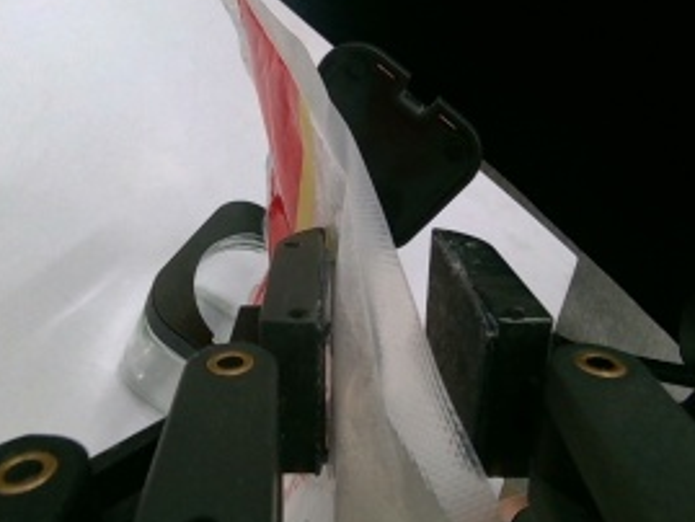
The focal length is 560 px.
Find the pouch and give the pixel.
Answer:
(383, 386)

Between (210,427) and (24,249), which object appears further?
(24,249)

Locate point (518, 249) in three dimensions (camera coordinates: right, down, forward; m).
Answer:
(0.134, -0.009, 0.450)

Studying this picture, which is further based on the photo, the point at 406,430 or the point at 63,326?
the point at 63,326

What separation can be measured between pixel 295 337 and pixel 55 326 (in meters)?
0.221

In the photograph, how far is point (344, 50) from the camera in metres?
0.208

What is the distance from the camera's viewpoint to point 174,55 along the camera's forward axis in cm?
37.7

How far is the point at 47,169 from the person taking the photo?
0.294 metres

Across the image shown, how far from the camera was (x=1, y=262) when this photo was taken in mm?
260

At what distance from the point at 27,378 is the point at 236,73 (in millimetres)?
249

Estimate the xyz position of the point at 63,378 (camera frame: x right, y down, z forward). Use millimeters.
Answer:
(-130, 54, 249)

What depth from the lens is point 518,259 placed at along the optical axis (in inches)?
17.46

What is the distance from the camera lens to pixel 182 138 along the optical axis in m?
0.347

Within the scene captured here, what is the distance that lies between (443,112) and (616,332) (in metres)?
1.512

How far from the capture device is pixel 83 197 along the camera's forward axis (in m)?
0.296

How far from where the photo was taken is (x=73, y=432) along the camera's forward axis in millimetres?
241

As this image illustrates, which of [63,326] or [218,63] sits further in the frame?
[218,63]

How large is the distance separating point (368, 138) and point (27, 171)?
0.621 feet
